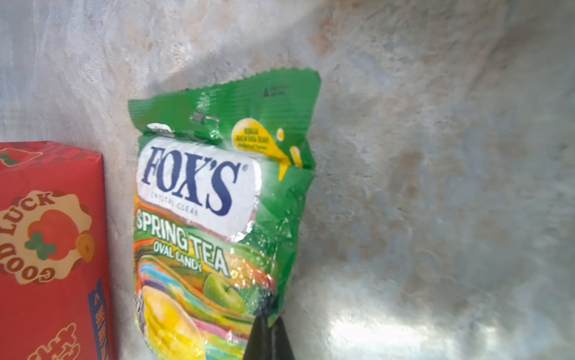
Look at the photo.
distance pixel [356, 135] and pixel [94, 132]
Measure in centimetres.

21.3 centimetres.

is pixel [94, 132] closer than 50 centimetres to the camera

Yes.

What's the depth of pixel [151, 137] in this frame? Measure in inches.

4.8 inches.

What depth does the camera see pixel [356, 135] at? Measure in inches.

4.1 inches.

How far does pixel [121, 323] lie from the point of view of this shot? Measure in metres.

0.213 metres.

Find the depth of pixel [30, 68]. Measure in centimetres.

24.2 centimetres.

